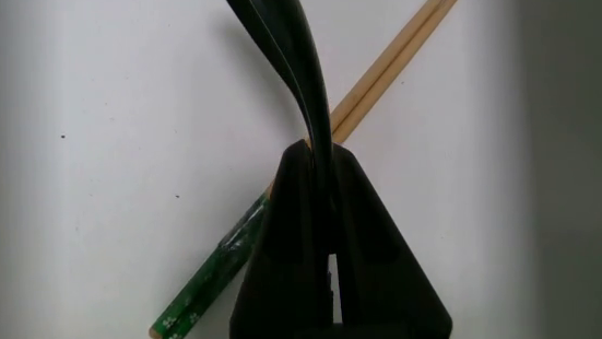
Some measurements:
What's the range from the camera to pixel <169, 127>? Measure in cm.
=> 15.2 cm
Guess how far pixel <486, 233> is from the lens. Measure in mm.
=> 172 mm
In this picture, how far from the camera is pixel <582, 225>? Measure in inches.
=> 7.1 in
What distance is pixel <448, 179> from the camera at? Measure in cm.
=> 17.0 cm
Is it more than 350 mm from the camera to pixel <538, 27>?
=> No
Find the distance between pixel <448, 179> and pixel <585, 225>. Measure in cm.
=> 7.6 cm
